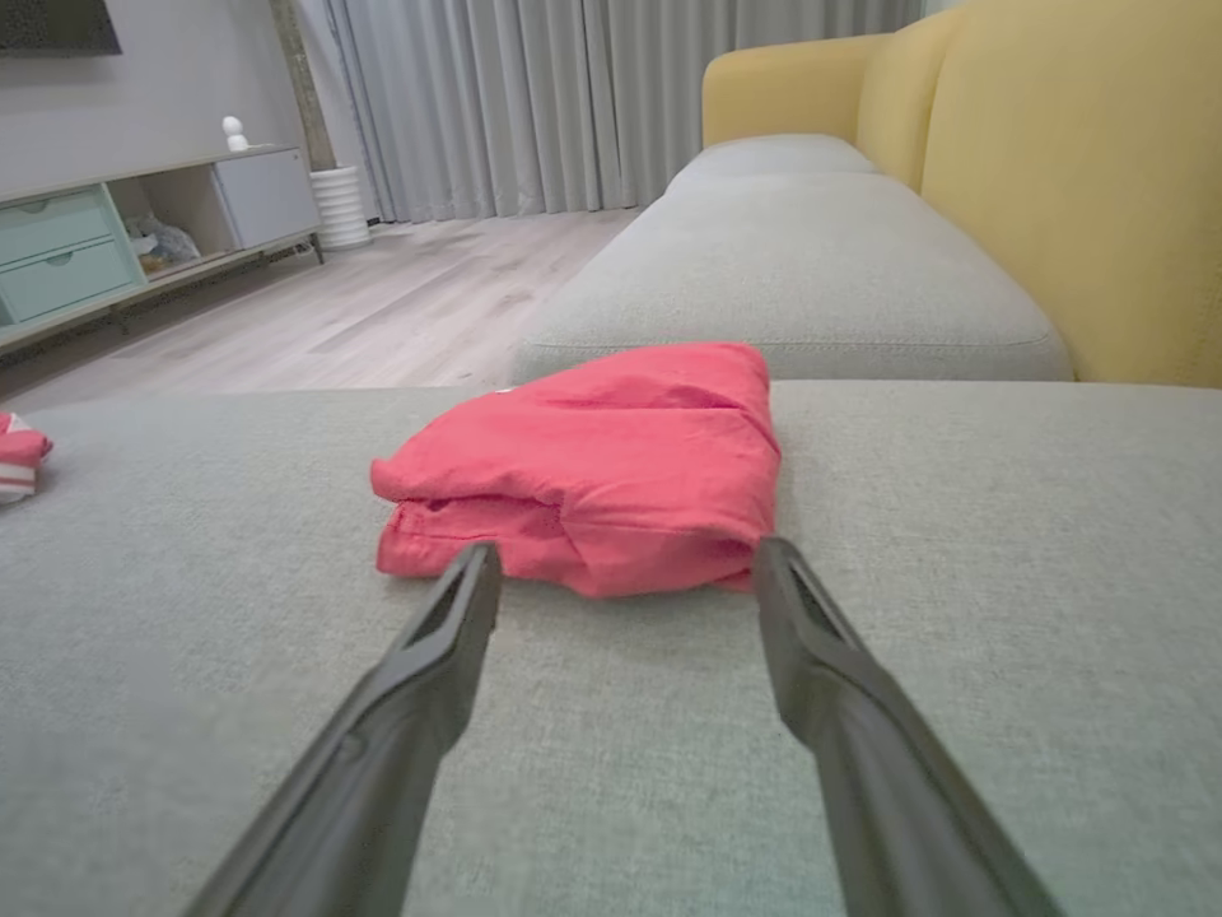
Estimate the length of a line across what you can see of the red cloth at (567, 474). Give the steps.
Physical size: about 16.0 cm
Opposite edges: (374, 485), (778, 463)
Size in the image = sqrt((778 - 374)^2 + (485 - 463)^2) = 405 px
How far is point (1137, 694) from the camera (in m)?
0.184
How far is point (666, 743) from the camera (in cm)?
18.4
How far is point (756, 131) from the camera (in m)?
2.553
